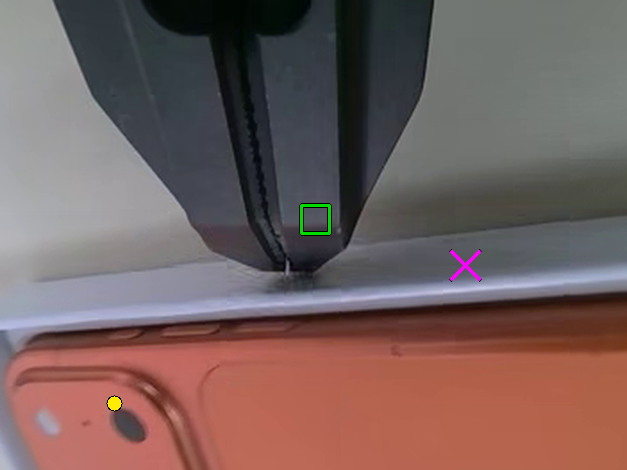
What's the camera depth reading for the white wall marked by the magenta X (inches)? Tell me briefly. I'd estimate 3.6 inches.
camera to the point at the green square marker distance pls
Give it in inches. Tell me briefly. Maybe 3.1 inches.
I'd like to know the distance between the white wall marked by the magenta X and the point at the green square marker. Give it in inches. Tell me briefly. About 0.9 inches apart.
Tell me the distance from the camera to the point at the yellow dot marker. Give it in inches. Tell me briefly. 4.6 inches, roughly.
